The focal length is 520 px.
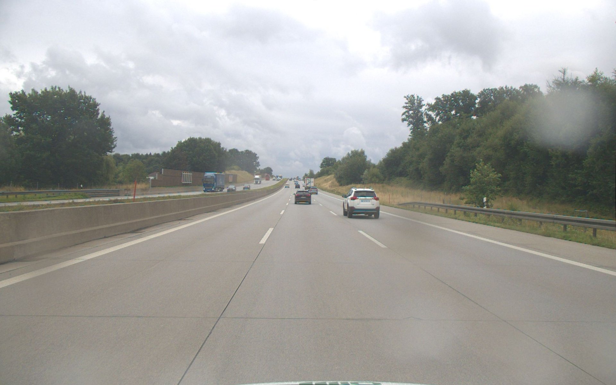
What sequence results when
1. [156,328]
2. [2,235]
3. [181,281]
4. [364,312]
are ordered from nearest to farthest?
1. [156,328]
2. [364,312]
3. [181,281]
4. [2,235]

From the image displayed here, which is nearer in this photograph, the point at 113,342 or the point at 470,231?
the point at 113,342

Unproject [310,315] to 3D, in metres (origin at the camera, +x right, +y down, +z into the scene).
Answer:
(-0.04, 1.48, 6.40)

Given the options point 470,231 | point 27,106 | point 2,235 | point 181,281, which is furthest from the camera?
point 27,106

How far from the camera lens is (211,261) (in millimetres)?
11018

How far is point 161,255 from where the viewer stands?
1192 centimetres

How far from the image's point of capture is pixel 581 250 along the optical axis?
1431 centimetres

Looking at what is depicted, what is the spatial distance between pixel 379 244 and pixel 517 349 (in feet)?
31.8

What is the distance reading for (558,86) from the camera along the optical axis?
184 feet

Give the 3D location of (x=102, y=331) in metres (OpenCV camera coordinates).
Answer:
(-2.23, 1.44, 5.50)

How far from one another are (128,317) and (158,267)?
158 inches

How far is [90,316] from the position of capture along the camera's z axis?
20.2 feet

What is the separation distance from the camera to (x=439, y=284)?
8.69 m

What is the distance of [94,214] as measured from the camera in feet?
50.2

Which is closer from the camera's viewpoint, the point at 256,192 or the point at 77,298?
the point at 77,298

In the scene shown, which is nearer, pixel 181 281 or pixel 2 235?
pixel 181 281

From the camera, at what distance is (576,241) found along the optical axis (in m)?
16.8

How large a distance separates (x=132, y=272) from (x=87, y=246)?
191 inches

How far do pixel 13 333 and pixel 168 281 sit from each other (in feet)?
10.5

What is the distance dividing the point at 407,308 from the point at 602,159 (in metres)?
48.2

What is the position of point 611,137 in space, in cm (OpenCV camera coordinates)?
(2680, -448, 4656)

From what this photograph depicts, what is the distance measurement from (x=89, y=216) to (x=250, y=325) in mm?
10778

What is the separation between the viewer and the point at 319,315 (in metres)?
6.43
